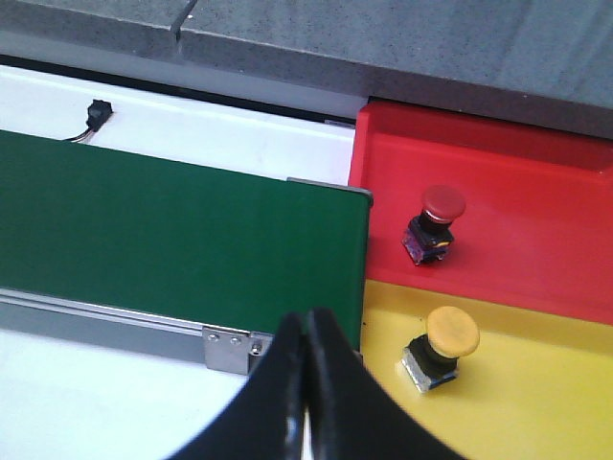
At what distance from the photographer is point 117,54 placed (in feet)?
1.82

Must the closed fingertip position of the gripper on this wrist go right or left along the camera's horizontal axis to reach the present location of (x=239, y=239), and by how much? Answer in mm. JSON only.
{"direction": "left", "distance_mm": 54}

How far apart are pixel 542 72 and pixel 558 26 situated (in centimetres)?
13.0

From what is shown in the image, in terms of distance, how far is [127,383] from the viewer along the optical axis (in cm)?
36.7

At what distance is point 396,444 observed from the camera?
0.207 feet

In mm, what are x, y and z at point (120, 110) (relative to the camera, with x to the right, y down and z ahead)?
(-216, -128, 560)

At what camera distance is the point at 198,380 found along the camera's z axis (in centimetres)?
37.3

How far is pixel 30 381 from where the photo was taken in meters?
0.36

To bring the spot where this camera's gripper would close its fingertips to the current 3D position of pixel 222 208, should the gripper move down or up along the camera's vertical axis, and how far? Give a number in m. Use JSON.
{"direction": "up", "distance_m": 0.041}

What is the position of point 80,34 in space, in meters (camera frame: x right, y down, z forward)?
(-0.248, -0.206, 0.530)

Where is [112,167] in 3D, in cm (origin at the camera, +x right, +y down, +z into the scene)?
(-16.6, -4.5, 41.2)

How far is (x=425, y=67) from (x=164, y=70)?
0.998 ft

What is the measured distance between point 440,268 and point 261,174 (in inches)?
8.31

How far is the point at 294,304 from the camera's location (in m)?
0.34

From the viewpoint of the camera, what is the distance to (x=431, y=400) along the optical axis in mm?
379

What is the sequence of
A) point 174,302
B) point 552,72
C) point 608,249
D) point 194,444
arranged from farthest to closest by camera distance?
point 552,72, point 608,249, point 174,302, point 194,444

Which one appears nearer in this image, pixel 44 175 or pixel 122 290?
pixel 122 290

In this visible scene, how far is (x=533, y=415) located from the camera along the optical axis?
1.237ft

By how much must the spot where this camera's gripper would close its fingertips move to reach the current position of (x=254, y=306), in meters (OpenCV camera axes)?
(-0.039, 0.031, 0.225)

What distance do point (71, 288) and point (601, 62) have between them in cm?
61.0

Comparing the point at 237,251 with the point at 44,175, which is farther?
the point at 44,175

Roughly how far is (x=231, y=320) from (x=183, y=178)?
143 mm

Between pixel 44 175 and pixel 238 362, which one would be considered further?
pixel 44 175

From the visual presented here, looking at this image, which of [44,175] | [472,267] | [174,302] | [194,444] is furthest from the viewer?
[472,267]

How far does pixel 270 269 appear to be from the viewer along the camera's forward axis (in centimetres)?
36.2

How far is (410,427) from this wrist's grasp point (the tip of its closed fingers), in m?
0.05

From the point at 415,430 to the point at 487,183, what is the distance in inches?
20.43
